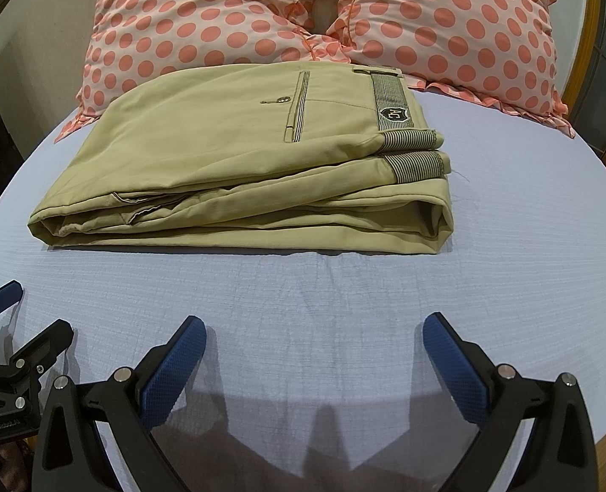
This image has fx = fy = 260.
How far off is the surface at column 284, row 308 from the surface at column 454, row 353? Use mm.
79 millimeters
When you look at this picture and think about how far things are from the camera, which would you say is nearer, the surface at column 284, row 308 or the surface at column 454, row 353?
the surface at column 454, row 353
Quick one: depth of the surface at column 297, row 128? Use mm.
156 millimeters
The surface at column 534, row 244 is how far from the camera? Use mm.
131 millimeters
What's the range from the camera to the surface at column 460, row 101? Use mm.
252 millimeters
